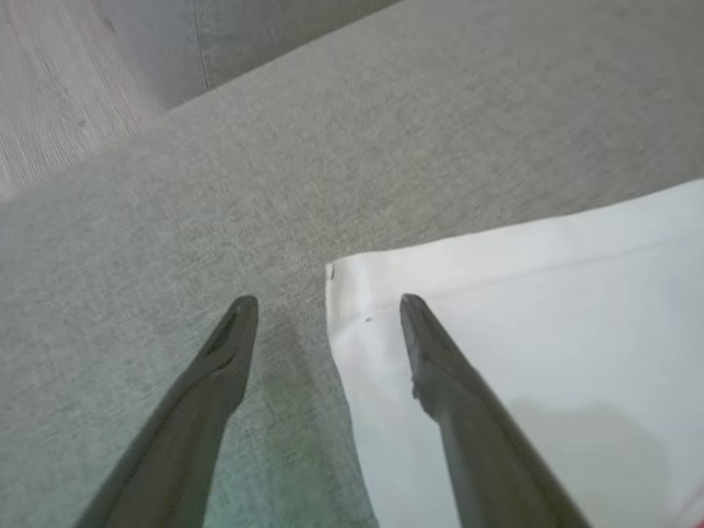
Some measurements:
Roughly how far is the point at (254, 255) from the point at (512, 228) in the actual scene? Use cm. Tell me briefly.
I'd say 9.0 cm.
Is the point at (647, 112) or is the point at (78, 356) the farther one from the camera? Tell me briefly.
Probably the point at (647, 112).
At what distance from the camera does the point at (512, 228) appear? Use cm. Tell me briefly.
I'd estimate 12.8 cm.
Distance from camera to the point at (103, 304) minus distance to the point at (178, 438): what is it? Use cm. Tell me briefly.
The gap is 6.0 cm.
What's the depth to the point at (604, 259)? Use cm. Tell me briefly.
Estimated at 12.3 cm.
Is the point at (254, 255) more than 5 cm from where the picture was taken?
Yes.
